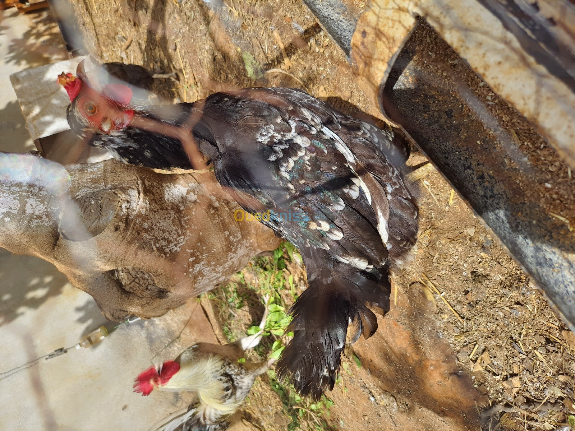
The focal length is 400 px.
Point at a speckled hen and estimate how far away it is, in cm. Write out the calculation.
Location: (290, 197)
Opposite edges: (80, 70), (390, 289)
Size in the image = √((390 - 80)² + (289 - 70)²) = 380 px
Real size ≈ 38.0 cm
Depth = focal length × real size / size in the image = 400 × 38.0 / 380 = 40.0 cm
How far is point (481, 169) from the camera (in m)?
0.343
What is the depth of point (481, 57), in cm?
24.9
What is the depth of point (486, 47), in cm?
24.6
